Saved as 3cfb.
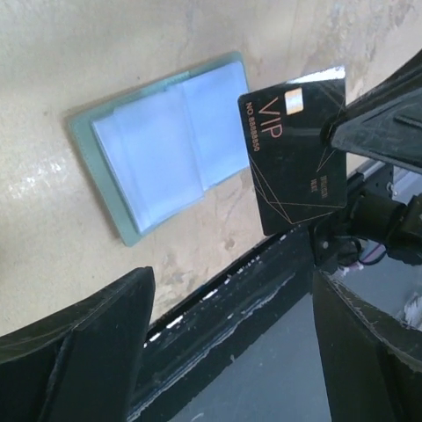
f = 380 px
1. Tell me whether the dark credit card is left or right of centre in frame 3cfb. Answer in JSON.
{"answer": "right"}
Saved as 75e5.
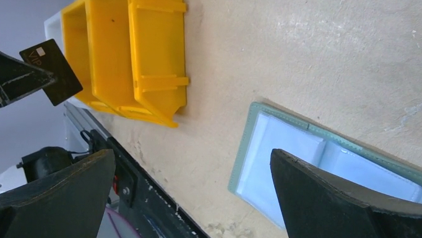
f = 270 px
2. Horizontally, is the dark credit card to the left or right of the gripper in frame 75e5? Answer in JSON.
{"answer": "left"}
